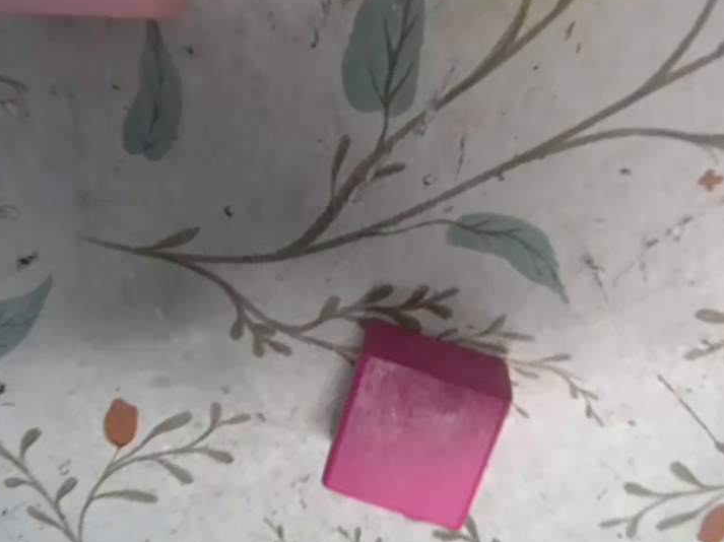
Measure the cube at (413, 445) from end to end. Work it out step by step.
Actual size ≈ 3.3 cm
Endpoints: (393, 512), (445, 341)
Apparent size = √((445 - 393)² + (512 - 341)²) = 179 px
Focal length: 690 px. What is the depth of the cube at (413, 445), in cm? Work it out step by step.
Depth = focal length · actual size / apparent size = 690 · 3.3 / 179 = 12.7 cm
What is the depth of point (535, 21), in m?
0.121
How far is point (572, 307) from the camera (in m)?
0.137
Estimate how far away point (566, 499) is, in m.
0.151
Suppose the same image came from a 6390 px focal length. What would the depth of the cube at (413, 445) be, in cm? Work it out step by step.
Depth = focal length · actual size / apparent size = 6390 · 3.3 / 179 = 117.8 cm
